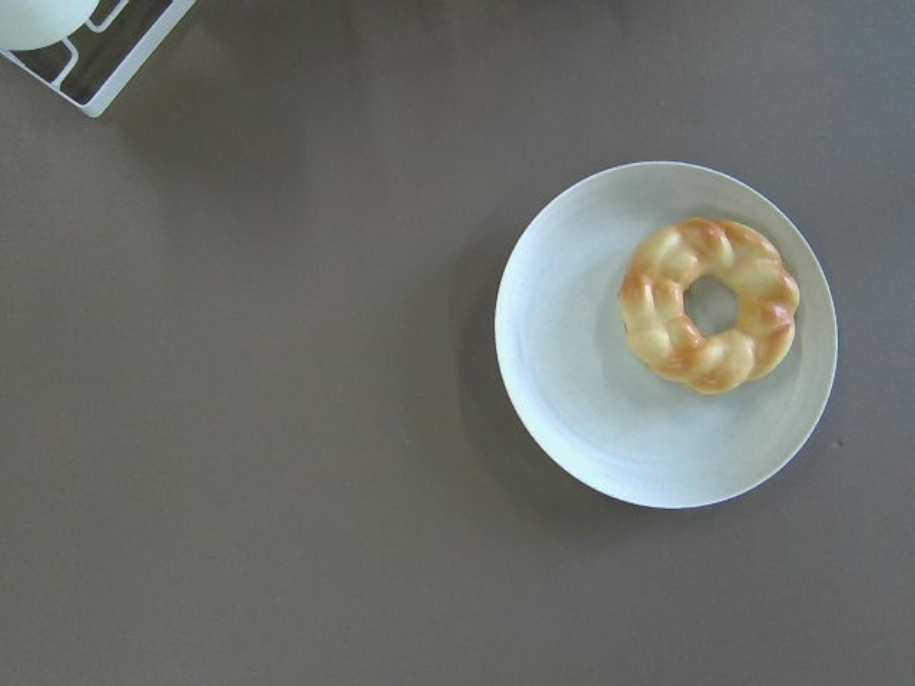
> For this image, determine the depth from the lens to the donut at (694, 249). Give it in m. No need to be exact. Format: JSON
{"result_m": 0.38}
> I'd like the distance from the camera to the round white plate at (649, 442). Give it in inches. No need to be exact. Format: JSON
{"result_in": 15}
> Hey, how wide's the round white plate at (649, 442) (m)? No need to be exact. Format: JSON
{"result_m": 0.20}
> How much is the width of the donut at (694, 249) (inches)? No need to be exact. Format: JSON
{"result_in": 4}
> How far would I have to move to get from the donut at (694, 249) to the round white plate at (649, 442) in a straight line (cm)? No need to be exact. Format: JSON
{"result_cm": 11}
